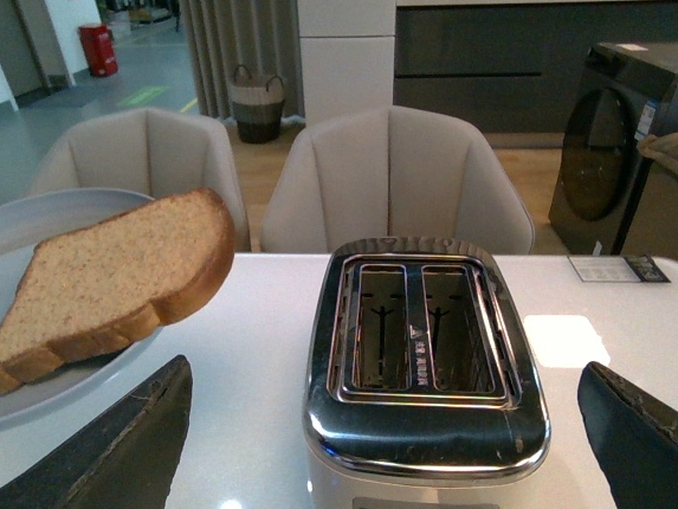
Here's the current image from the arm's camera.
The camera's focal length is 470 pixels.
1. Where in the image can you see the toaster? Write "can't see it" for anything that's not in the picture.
(423, 371)
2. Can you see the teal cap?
no
